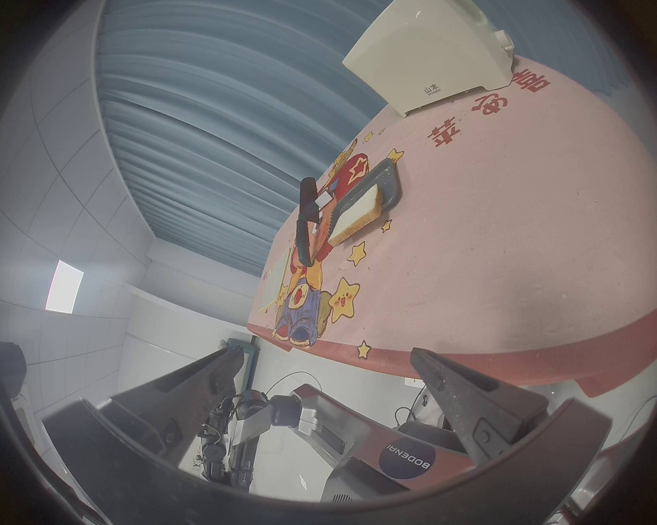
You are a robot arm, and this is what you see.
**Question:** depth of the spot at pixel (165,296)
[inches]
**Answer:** That's 106.5 in.

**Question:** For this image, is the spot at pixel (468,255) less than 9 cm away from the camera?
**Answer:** Nope

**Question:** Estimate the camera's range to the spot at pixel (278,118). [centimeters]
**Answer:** 85.9 cm, roughly.

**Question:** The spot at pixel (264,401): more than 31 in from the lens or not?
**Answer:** Nope

